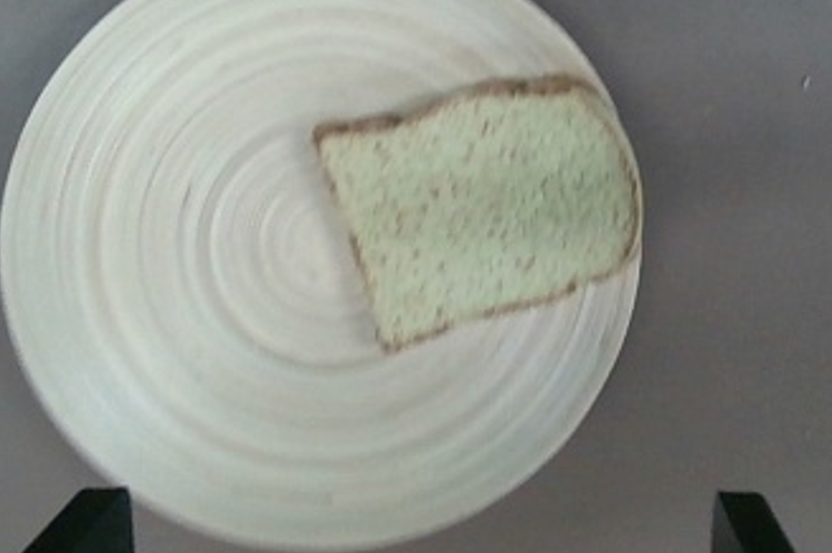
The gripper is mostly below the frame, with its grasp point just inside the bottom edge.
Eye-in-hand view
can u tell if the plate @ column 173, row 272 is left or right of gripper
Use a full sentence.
With the gripper as reference, the plate @ column 173, row 272 sits to the left.
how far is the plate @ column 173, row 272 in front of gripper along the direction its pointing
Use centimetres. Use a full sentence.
The along-axis distance from the fingertips to the plate @ column 173, row 272 works out to 31.0cm.
